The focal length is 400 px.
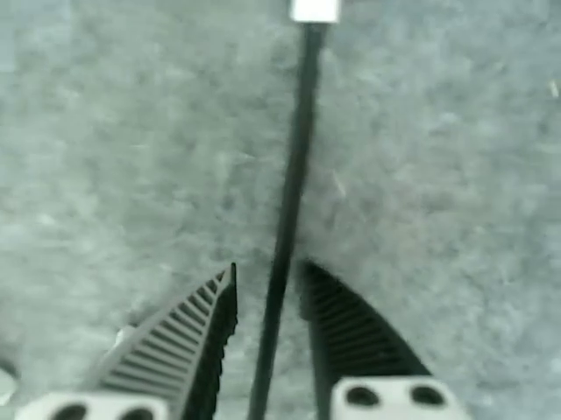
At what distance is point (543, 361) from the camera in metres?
0.132

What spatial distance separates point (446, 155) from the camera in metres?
0.112

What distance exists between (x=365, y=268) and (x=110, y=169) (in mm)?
84

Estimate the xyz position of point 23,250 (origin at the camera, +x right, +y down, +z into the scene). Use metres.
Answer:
(-0.082, 0.014, 0.131)

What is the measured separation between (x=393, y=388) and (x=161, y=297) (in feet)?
0.278

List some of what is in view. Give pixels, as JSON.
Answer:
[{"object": "black cable", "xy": [289, 176]}]

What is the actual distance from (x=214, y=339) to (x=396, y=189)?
65 millimetres

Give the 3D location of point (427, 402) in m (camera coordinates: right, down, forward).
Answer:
(0.029, 0.037, 0.075)

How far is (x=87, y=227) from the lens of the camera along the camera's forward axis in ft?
0.418

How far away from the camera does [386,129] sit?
11.0 cm

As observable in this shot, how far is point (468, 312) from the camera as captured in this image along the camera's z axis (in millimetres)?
127

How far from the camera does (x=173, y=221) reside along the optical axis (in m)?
0.126

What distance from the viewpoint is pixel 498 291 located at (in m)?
0.125

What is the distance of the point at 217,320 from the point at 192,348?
14 mm

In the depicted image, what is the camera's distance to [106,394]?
0.075 m
